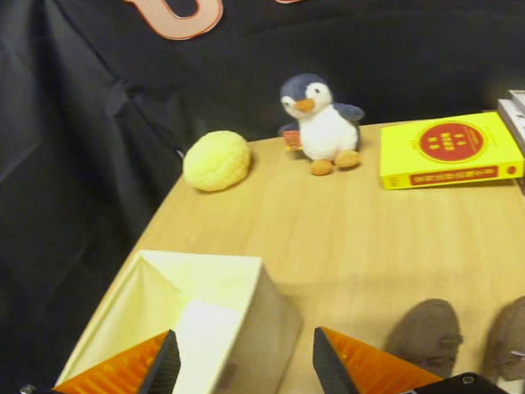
Along the horizontal axis of the image, is the yellow plush bun left or right of the small penguin toy?
A. right
B. left
Answer: B. left
For the yellow book to end up horizontally centred in the image, which way sideways does it need to move?
A. left
B. right
Answer: A. left
in the image, relative to the storage box at (205, 295), is the small penguin toy left or right?
A. right
B. left
Answer: A. right
When the yellow plush bun is moved over to the storage box at (205, 295), does it end up farther from the camera or closer to it?
A. closer
B. farther
Answer: A. closer
quick one: in the image, would the yellow plush bun go down or up to get to the storage box at (205, 295)?
A. down
B. up
Answer: A. down
For grasp planning: is the width of the yellow plush bun less than 80 mm?
A. Yes
B. No
Answer: B. No
Tell me: is the yellow plush bun closer to or farther from the camera than the yellow book?
A. closer
B. farther
Answer: B. farther
